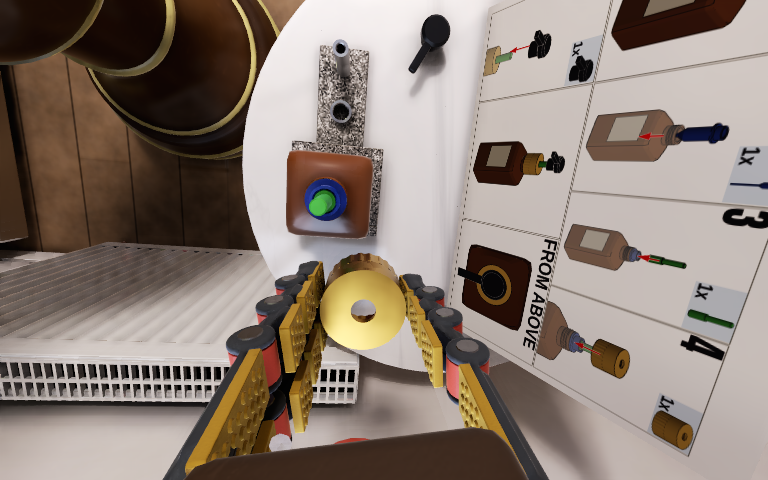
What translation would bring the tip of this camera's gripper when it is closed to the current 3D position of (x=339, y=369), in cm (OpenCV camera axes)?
(-5.7, 16.0, 29.2)

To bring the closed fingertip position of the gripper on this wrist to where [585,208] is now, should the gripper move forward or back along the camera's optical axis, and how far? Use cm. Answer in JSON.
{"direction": "forward", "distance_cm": 12.9}

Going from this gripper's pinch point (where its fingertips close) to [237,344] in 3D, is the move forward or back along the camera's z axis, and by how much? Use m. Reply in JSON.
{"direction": "back", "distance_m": 0.072}

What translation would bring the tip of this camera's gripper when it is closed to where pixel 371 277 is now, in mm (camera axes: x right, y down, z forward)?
(5, -17, -8)

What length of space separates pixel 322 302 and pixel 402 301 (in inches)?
1.67

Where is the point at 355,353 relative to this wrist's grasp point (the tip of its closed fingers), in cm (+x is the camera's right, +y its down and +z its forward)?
(-3.5, 14.6, 31.9)

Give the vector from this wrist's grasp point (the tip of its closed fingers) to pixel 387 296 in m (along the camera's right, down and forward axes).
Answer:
(0.013, -0.006, -0.005)

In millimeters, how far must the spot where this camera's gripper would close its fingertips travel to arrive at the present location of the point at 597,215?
253

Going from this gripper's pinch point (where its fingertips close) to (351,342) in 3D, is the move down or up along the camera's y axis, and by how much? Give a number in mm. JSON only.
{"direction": "down", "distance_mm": 20}

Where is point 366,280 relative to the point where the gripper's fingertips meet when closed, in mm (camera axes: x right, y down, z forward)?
(2, -15, -8)

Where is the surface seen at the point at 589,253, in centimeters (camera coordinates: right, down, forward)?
(20.1, 1.3, 29.3)

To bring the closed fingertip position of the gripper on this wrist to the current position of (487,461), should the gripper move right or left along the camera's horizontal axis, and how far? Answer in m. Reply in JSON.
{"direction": "right", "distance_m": 0.020}

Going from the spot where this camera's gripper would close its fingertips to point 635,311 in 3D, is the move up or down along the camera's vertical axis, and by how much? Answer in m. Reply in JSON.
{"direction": "down", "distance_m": 0.027}

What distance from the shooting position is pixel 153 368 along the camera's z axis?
433 mm

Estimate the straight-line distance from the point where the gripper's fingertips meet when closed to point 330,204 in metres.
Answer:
0.092

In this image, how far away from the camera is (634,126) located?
0.852 feet

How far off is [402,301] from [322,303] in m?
0.042

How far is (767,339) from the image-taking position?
20.7 centimetres

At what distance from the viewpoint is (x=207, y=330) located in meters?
0.513

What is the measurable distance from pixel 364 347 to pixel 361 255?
0.052 metres
